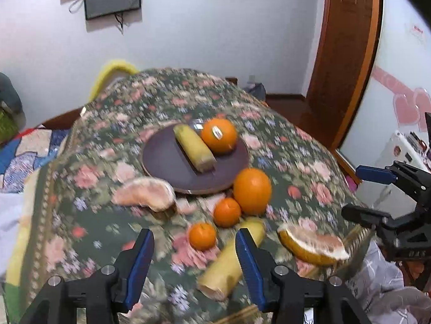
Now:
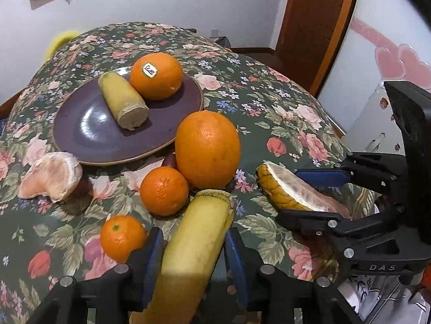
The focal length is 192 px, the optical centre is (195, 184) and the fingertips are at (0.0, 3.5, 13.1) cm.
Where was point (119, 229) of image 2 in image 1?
[205, 231]
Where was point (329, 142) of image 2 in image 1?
[334, 190]
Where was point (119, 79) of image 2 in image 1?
[192, 133]
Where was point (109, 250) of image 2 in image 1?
[198, 242]
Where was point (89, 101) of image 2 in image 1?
[167, 144]
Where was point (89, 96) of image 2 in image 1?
[166, 139]
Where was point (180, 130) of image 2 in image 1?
[238, 179]
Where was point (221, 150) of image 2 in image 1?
[261, 193]
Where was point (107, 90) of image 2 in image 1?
[184, 140]
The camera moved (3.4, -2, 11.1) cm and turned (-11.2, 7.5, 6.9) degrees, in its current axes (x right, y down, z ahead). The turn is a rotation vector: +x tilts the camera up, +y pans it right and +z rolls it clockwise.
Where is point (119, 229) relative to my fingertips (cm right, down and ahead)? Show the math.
Same point in image 1: (205, 231)
Lens distortion: too large to triangulate
Estimated depth: about 11.5 cm
Right of the camera: about -5.0 cm
Down from the camera: about 2.9 cm
From the fingertips = (right, down, depth) - fingertips = (-5.0, 2.9, 11.5) - (0.0, 3.5, 13.1) = (-5.0, -0.6, -1.6) cm
Between the fingers? maybe
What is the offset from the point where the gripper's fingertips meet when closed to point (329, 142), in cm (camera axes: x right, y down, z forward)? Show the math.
Same point in image 1: (334, 190)
Lens distortion: too large to triangulate
Estimated depth: about 23.6 cm
Right of the camera: about 20.4 cm
Down from the camera: about -6.4 cm
From the fingertips = (right, down, depth) - fingertips = (20.4, -6.4, 23.6) - (0.0, 3.5, 13.1) = (20.4, -9.9, 10.5) cm
Between the fingers? no
